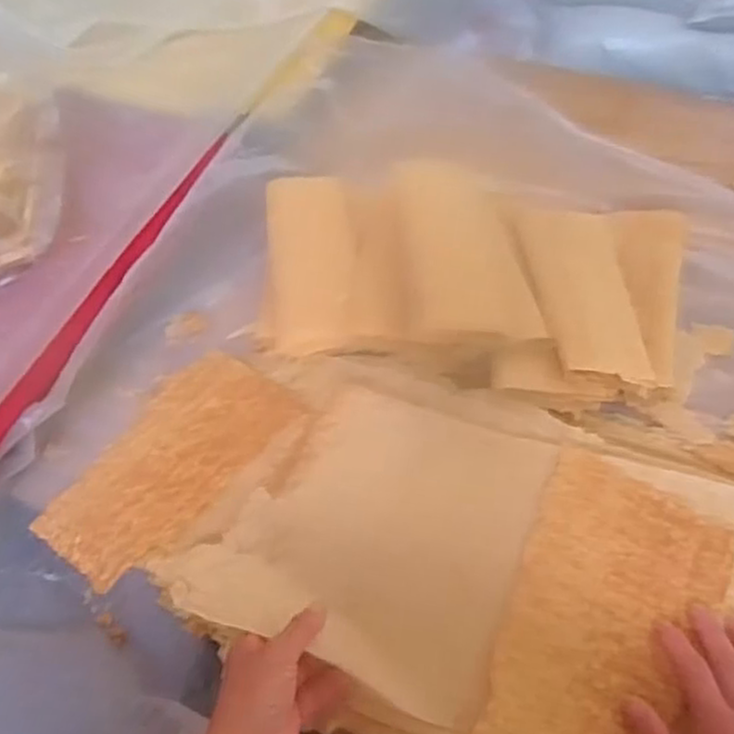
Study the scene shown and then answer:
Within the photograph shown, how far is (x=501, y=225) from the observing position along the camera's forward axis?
0.844m

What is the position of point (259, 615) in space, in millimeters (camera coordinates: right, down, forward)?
(-87, 202, 592)

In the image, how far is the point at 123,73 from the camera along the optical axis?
97.5 cm

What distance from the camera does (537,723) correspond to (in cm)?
53.0

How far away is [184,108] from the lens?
0.943m

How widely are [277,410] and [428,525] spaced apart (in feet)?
0.702

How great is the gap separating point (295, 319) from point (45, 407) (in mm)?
276

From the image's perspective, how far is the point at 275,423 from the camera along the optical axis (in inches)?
29.50

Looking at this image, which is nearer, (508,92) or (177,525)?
(177,525)

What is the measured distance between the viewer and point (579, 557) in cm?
59.9

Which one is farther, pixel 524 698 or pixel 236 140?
pixel 236 140

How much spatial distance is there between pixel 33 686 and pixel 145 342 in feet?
1.248

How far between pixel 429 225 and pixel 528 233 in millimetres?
130

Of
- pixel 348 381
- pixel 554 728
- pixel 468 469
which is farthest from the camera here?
pixel 348 381

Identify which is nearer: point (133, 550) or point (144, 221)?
point (133, 550)

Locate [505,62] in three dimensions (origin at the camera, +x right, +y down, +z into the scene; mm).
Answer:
(279, -614, 1473)

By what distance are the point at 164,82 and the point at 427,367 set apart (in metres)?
0.553

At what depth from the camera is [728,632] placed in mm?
552

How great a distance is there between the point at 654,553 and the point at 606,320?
26.4 centimetres

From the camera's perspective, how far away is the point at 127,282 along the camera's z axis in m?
0.772

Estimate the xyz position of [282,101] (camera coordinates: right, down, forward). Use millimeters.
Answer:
(-117, -367, 1011)

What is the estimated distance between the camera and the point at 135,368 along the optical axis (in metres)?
0.832

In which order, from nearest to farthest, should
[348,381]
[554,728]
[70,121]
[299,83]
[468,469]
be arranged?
[554,728]
[468,469]
[348,381]
[70,121]
[299,83]
